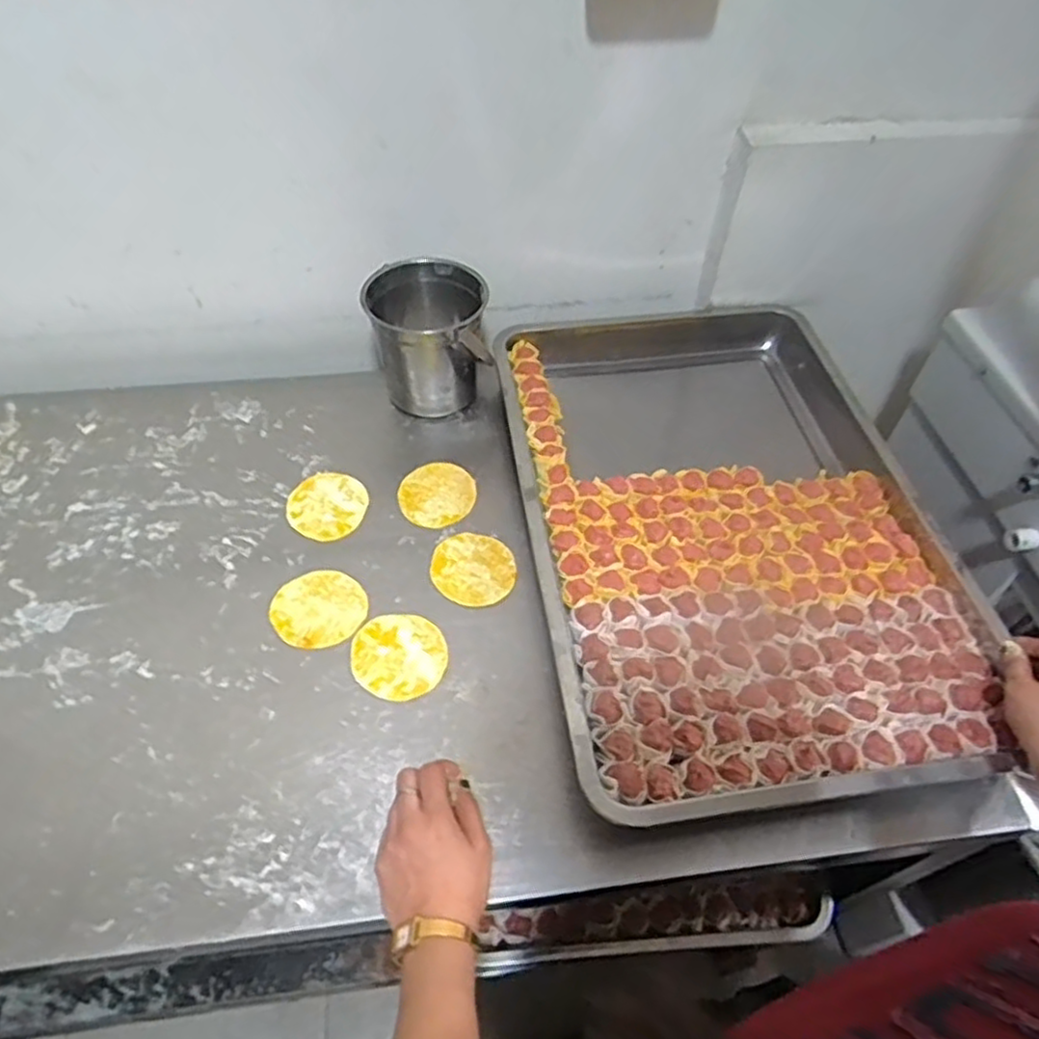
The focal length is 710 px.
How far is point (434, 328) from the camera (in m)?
0.763
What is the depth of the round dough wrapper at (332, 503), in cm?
75.1
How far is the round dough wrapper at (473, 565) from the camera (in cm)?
70.4
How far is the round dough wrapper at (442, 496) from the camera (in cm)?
76.6
